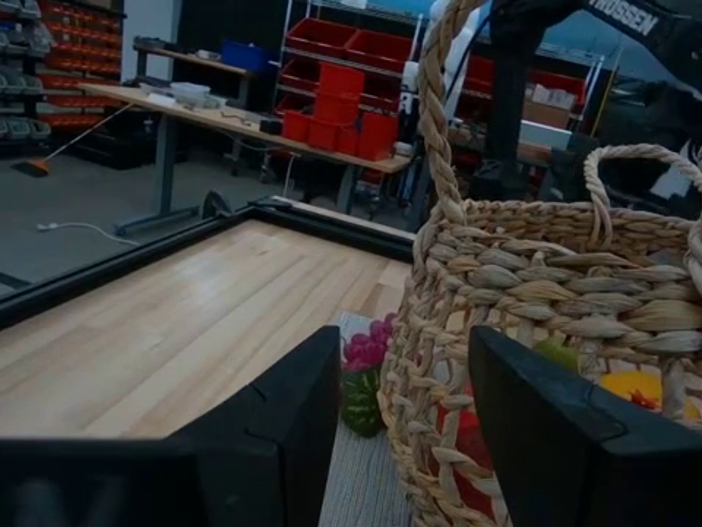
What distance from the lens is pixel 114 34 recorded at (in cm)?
451.2

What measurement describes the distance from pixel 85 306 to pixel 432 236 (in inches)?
14.67

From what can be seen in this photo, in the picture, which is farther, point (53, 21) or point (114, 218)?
point (53, 21)

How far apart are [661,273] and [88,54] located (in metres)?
5.20

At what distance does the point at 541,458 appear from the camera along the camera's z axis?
0.07m

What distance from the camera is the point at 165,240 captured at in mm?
624

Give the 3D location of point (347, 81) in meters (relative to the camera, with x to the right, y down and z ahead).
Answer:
(-0.015, -0.858, 2.238)

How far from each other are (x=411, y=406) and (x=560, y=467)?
154 millimetres

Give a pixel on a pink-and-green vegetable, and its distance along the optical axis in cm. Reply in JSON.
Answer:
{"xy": [364, 372], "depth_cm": 36.8}

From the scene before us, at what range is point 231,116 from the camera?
2.63m

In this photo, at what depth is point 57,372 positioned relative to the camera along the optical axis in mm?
367

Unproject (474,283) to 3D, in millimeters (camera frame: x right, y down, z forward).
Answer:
(53, 8, 200)

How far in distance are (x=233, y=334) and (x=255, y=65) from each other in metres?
4.04

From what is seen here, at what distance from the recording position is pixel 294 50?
12.649 ft

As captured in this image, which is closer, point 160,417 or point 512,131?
point 160,417

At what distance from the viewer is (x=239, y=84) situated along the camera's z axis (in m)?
4.23

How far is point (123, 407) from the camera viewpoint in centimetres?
34.5

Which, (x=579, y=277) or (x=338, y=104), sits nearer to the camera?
(x=579, y=277)
